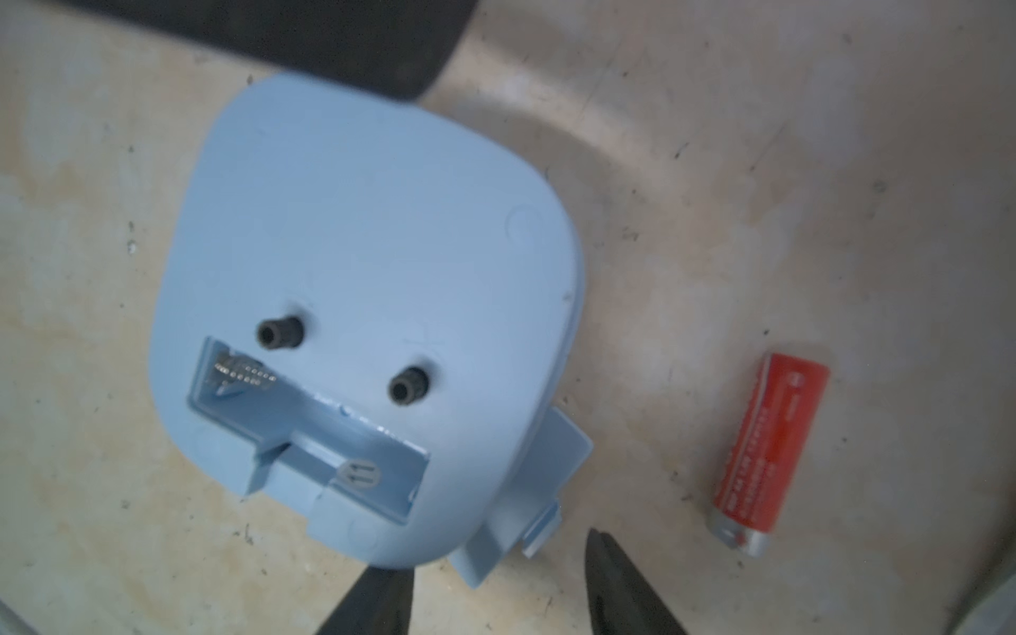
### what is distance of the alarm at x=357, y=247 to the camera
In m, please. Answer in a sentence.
Relative to the camera, the alarm at x=357, y=247 sits at a depth of 0.072 meters.

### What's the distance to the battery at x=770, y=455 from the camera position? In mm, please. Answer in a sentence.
The battery at x=770, y=455 sits 85 millimeters from the camera.

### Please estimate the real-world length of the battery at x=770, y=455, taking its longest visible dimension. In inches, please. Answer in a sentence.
Physically, the battery at x=770, y=455 is about 1.8 inches in length.

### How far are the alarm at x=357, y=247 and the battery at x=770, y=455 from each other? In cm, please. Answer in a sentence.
The distance separating the alarm at x=357, y=247 and the battery at x=770, y=455 is roughly 10.4 centimeters.

